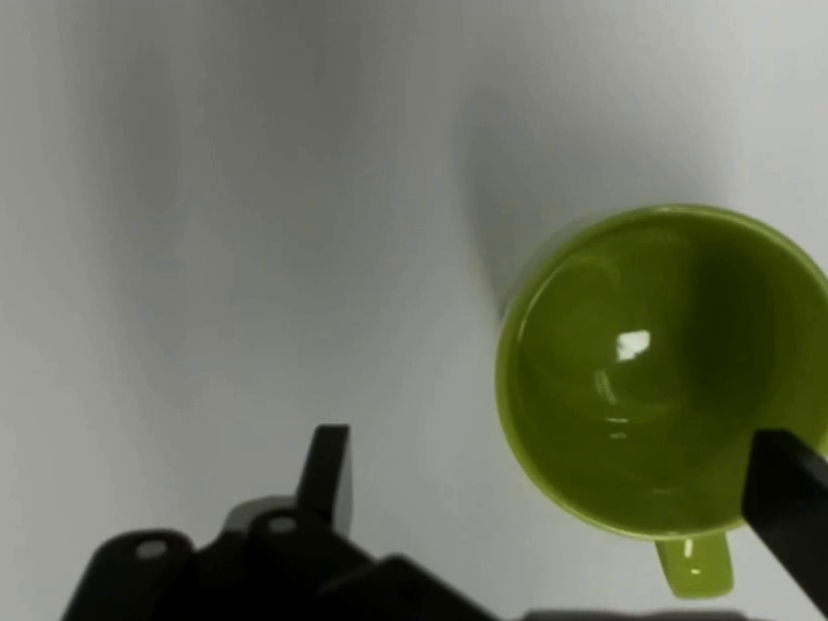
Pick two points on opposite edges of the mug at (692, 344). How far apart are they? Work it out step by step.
Real size ~ 8.6 cm
Opposite edges: (571, 512), (775, 231)
Size in pixels = sqrt((775 - 571)**2 + (512 - 231)**2) = 347 px
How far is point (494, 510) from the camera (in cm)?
29.6
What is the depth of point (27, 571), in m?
0.33
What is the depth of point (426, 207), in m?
0.27
